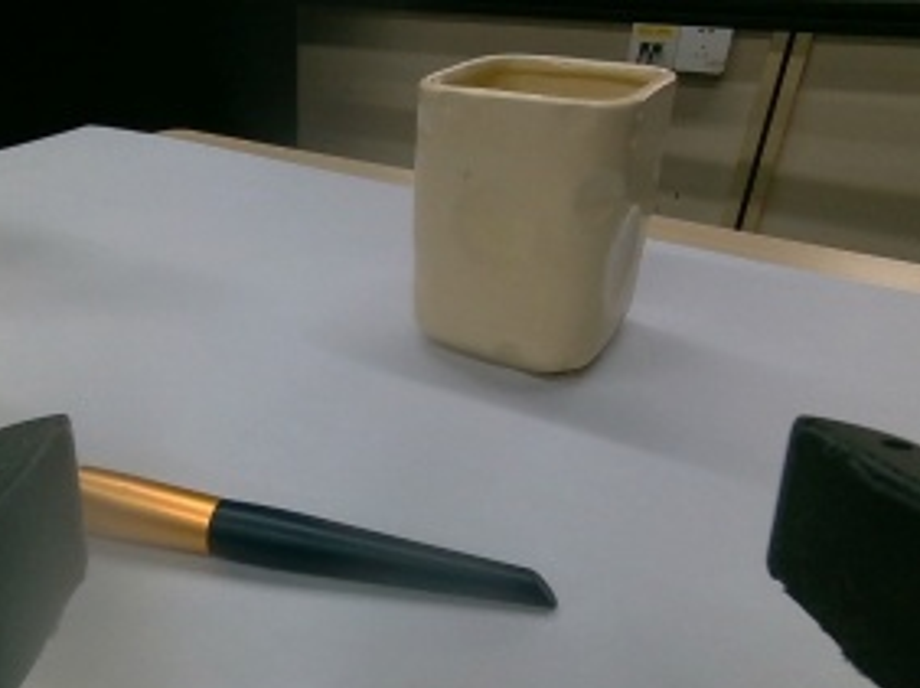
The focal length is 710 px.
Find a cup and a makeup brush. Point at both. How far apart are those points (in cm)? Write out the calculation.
Cup: at (543, 125), depth ≈ 23.4 cm
Makeup brush: at (145, 513), depth ≈ 20.8 cm
Difference in the image plane ≈ 17.5 cm
Depth difference = 23.4 − 20.8 = 2.6 cm
Total distance = √(difference in the image plane² + depth difference²) = √(17.5² + 2.6²) = 17.7 cm
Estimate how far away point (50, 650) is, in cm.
18.5
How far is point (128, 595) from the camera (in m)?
0.200
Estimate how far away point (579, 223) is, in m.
0.245
